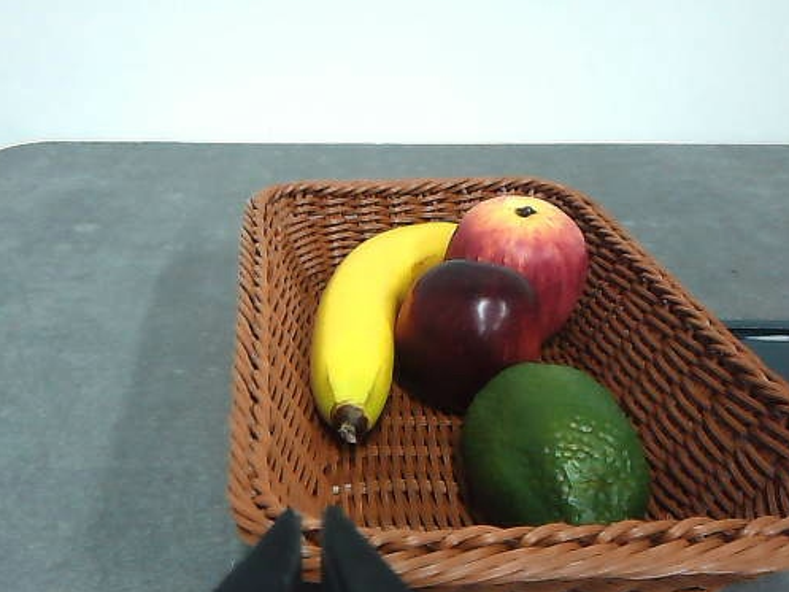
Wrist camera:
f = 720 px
The red apple is positioned to the gripper's right.
The approach depth from the fingertips to the basket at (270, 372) is about 13.8 cm.
Projected onto the approach axis, the distance from the fingertips to the red apple comes to 22.7 cm.
To line up with the avocado, the gripper must shift right.
The gripper's remaining advance to be level with the banana is 19.9 cm.
The straight-line distance between the gripper tips and the dark red fruit is 19.3 cm.
The axial distance from the jaws to the avocado is 10.3 cm.
